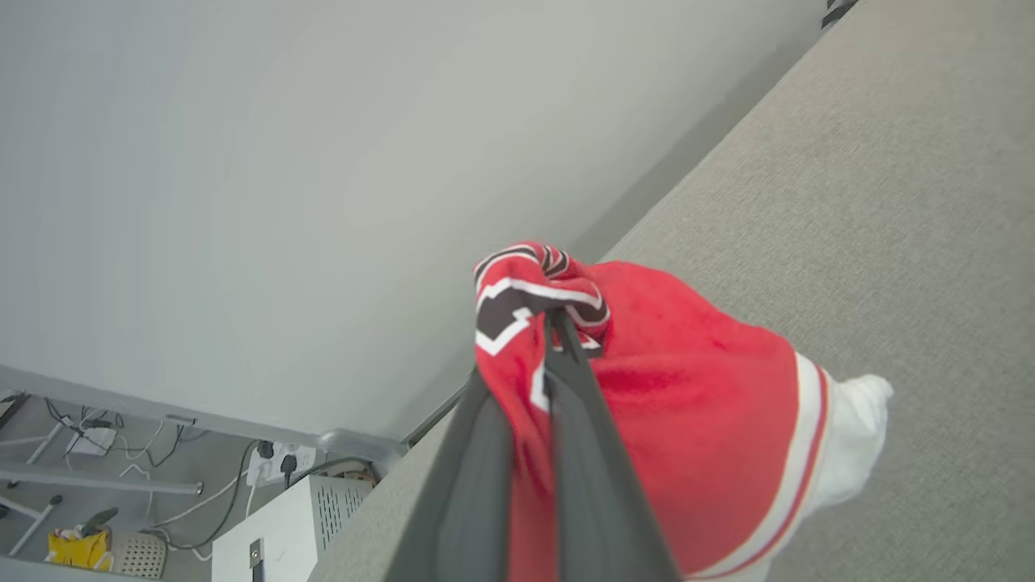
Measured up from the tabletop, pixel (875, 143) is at 0.000 meters.
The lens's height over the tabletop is 0.319 meters.
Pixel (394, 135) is 0.180 meters above the tabletop.
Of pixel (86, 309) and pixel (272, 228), pixel (272, 228) is lower.
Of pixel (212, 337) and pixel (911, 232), pixel (212, 337) is higher.
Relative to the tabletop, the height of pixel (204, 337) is 0.153 meters.
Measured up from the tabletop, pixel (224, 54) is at 0.311 meters.
